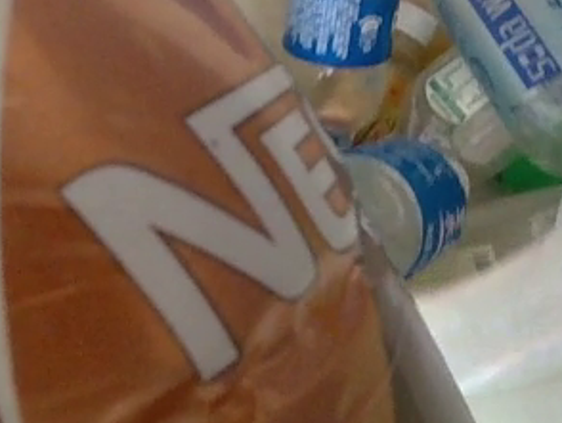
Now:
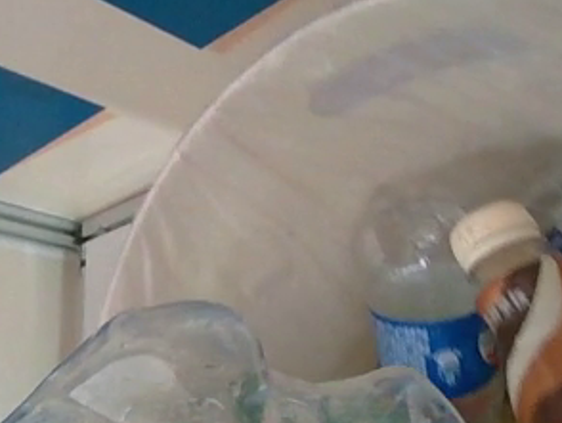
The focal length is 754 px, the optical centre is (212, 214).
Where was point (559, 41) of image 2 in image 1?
out of view
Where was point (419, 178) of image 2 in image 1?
out of view
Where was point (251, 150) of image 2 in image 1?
out of view
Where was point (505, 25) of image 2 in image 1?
out of view
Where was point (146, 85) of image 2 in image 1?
out of view
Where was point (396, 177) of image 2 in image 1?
out of view
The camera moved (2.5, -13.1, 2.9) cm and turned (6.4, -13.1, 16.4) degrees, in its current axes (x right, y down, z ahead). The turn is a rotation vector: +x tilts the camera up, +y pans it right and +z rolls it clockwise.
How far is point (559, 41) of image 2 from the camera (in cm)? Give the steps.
Same point in image 1: out of view, so can't triangulate
Depth ~ 22.0 cm
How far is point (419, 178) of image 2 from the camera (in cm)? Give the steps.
Same point in image 1: out of view, so can't triangulate
Depth ~ 34.3 cm
